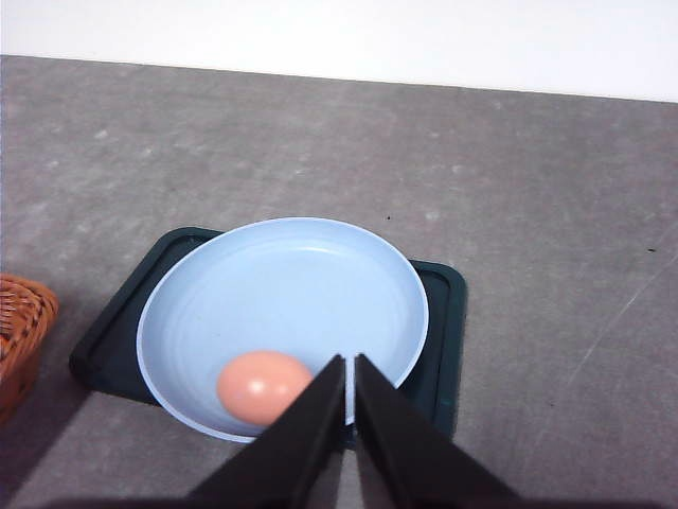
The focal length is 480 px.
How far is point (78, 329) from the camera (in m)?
0.368
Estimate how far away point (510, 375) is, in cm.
32.8
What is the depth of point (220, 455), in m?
0.294
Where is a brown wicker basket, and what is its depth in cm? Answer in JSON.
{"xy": [17, 317], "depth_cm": 31.9}
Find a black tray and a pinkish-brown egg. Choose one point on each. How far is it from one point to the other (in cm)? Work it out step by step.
Black tray: at (116, 329), depth ≈ 36.3 cm
Pinkish-brown egg: at (261, 385), depth ≈ 27.9 cm
Difference in the image plane ≈ 12.6 cm
Depth difference = 36.3 - 27.9 = 8.4 cm
Distance = sqrt(difference in the image plane^2 + depth difference^2) = sqrt(12.6^2 + 8.4^2) = 15.1 cm
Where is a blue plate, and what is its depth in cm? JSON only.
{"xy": [285, 285], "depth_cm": 38.3}
